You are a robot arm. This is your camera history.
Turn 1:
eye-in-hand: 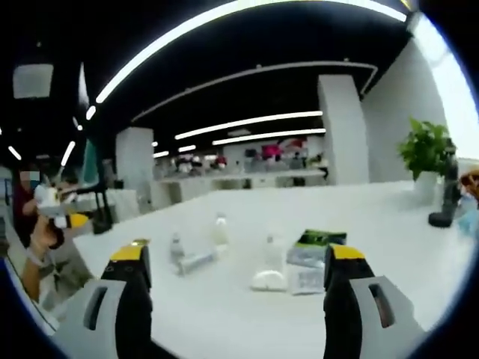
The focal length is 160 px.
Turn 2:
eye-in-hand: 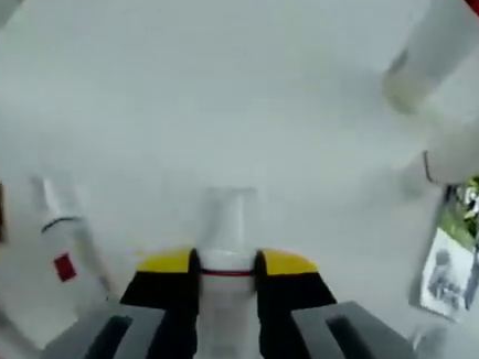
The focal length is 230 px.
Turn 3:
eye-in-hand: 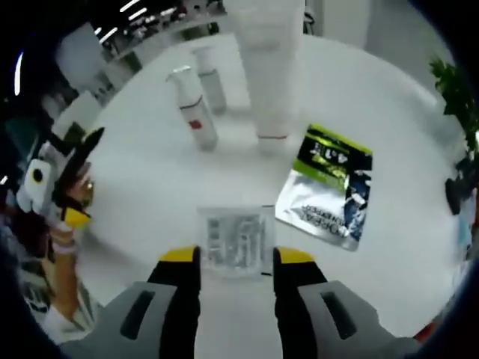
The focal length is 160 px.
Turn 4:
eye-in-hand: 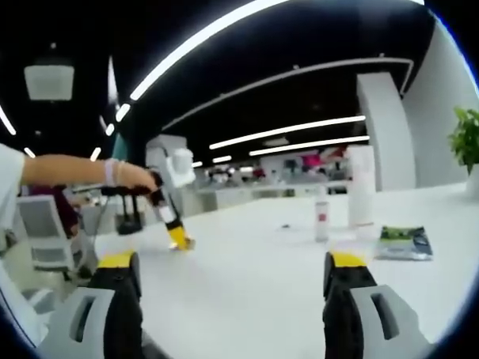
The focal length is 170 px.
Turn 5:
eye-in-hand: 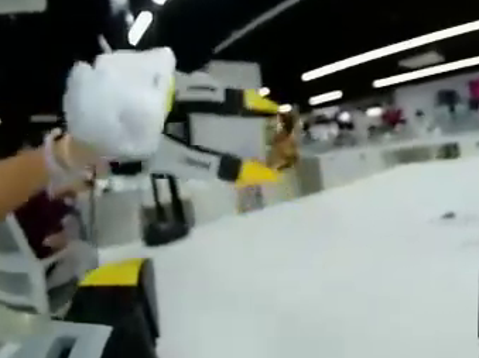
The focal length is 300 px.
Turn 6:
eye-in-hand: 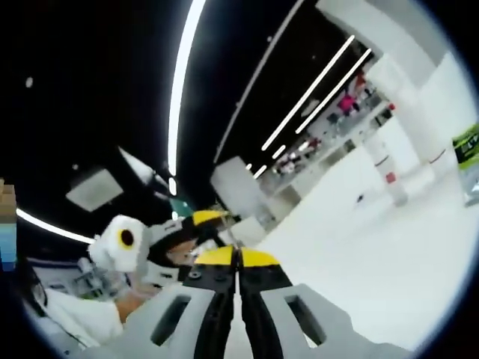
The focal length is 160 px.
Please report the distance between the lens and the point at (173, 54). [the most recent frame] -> 1.51 m
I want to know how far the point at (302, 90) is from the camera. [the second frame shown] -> 0.17 m
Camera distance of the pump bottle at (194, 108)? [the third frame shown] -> 0.17 m
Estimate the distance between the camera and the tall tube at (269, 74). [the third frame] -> 0.12 m
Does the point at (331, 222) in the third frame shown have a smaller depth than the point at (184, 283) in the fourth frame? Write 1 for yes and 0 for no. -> 1
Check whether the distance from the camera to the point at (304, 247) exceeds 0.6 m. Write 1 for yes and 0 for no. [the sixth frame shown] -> 0
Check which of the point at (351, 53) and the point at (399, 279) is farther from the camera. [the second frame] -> The point at (351, 53)
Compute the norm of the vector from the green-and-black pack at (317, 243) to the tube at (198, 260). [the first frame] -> 0.27 m
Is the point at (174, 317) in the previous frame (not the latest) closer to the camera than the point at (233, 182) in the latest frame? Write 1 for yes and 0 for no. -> 1
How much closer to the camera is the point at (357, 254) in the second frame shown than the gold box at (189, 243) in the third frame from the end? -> 0.20 m
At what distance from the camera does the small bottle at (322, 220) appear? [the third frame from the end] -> 0.31 m
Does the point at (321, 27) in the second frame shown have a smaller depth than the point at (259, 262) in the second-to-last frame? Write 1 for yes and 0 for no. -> 1
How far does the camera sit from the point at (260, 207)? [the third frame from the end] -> 0.87 m
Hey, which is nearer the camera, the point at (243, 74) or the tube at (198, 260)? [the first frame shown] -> The tube at (198, 260)
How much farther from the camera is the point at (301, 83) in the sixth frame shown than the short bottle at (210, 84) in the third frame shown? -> 3.33 m
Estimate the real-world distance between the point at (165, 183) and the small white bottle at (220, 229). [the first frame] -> 3.76 m
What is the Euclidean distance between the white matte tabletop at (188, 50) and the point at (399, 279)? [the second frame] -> 0.26 m
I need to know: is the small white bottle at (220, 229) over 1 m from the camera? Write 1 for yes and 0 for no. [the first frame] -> 0
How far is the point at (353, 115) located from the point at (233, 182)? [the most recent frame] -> 4.23 m
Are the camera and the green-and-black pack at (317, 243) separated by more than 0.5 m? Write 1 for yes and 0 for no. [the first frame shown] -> 0
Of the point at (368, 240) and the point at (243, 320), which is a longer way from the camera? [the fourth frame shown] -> The point at (368, 240)
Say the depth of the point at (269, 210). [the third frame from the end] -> 0.77 m
